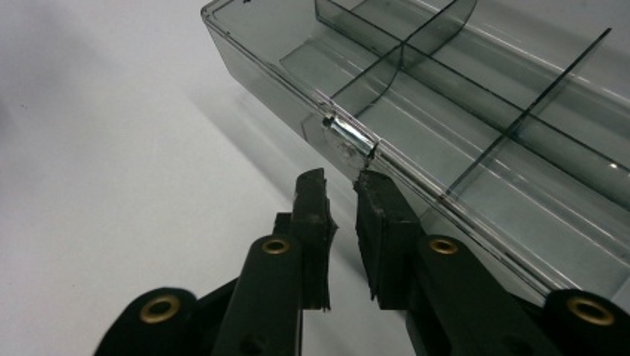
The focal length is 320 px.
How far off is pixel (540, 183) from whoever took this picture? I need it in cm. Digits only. 13.1
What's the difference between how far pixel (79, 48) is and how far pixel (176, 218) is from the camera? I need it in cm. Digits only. 6.9
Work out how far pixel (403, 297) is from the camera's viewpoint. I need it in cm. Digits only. 7.7
